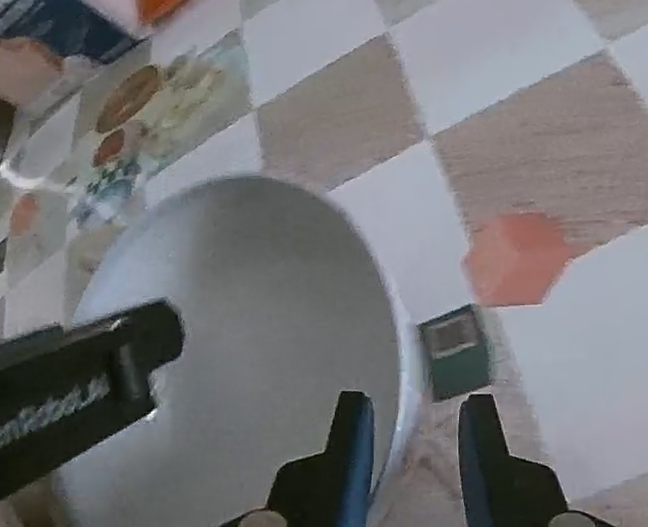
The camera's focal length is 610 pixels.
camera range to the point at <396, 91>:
215 millimeters
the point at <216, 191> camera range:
165 millimeters
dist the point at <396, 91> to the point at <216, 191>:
86 millimeters
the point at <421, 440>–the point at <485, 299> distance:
44 millimeters
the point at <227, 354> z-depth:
171 millimeters
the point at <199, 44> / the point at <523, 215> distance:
210 millimeters
